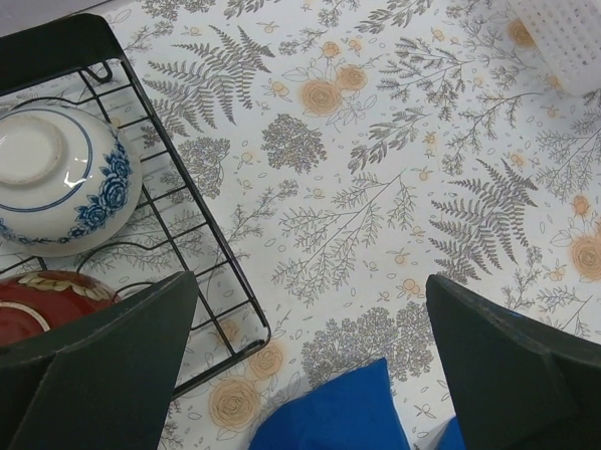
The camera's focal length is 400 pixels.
Right or left: which direction should I push the red bowl at (x=38, y=300) to widen its gap from the photo's centre line?
left

Imagine arms parked at each side of the frame. Which arm, right or left, would need to stretch less to reach the white basket at (x=586, y=32)?
right

Is the white basket at (x=586, y=32) closer to the image's right edge than to its left edge?
yes

If someone blew on the blue-and-white bowl at (x=70, y=171) from the side facing the middle of the photo, which way would it drift in the image, right or left?
left

